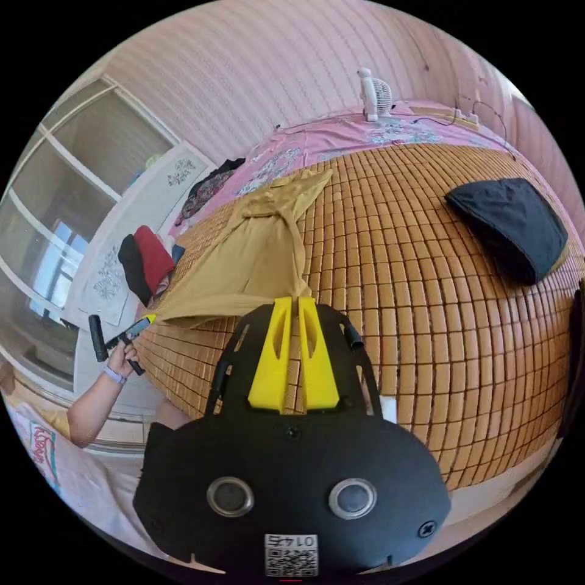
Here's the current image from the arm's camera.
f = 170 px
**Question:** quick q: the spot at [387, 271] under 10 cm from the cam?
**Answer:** No

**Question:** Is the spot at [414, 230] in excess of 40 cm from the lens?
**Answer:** No

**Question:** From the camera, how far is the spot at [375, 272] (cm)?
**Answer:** 24.6

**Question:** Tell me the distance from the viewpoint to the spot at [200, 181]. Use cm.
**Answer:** 107.8

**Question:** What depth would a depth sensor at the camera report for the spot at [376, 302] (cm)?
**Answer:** 22.6

